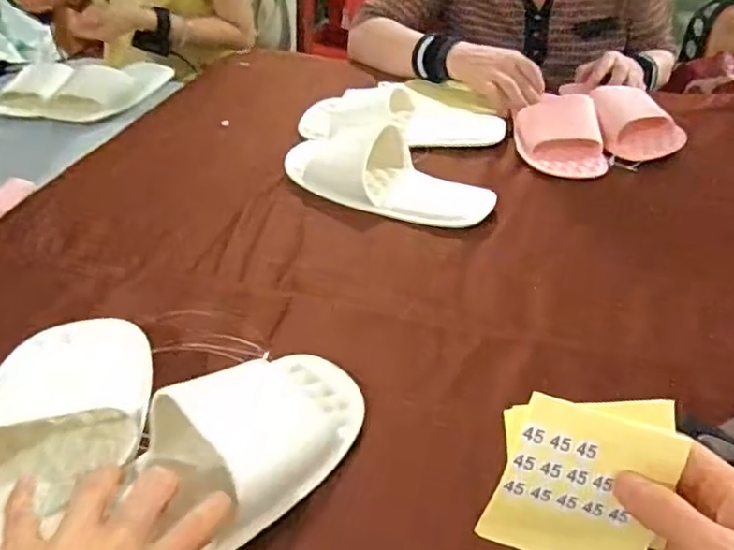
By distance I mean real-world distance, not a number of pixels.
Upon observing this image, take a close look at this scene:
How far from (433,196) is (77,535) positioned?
0.446 metres

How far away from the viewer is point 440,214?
25.34 inches

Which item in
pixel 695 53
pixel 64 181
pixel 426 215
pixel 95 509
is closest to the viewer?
pixel 95 509

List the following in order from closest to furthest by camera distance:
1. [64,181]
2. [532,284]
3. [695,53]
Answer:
[532,284] → [64,181] → [695,53]

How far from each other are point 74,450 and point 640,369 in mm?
404

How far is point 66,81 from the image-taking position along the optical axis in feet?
3.720

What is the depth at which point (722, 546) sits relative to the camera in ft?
0.837

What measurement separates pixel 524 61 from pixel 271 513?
0.651 m

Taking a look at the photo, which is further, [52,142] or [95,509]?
[52,142]

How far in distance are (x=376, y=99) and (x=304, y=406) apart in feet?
1.468

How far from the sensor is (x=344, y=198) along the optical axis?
0.666m

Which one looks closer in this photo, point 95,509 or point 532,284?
point 95,509

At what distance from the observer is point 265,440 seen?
15.77 inches

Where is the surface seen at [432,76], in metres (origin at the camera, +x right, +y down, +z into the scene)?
(0.097, -0.297, 0.912)

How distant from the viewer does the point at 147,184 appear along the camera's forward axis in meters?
0.697

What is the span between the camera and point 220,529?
0.368 metres

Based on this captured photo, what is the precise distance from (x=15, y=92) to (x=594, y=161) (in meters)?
0.961

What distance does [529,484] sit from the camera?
0.302 m

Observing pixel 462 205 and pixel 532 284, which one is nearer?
pixel 532 284

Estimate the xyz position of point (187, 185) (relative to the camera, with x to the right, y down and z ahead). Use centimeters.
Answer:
(-19.0, -9.7, 69.2)

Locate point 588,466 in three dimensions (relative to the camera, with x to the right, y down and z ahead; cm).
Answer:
(10.8, 9.4, 29.8)

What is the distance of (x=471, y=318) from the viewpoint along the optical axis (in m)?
0.515

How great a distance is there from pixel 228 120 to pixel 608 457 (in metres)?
0.688
